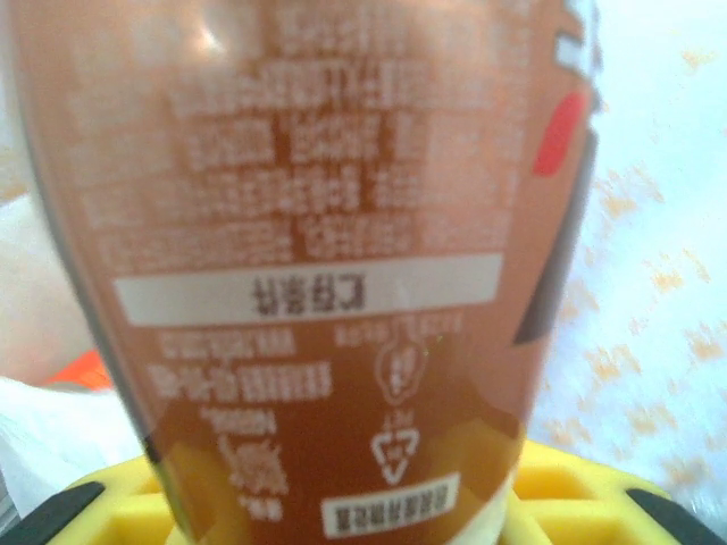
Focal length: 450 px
Could you check if point column 708, row 208 is closer to the camera than 70 centimeters?
Yes.

Which has the lower depth value, point column 582, row 488 or point column 563, row 345?
point column 582, row 488

Between point column 73, row 341 and point column 587, row 345, how much farther out is the latter, in cm? Just the number.
9.0

depth from camera for point column 721, row 237
Measure in cm. Just the number.
38.4

need distance point column 721, row 237 to point column 587, row 345
Measure in cm. Just the number.
15.9

Estimate the real-world distance between point column 582, row 488 and point column 73, row 341. Measure in cm. Just the number.
43.0

How far are point column 34, row 219 and point column 563, row 345 from each other, in cm? Just the number.
50.9

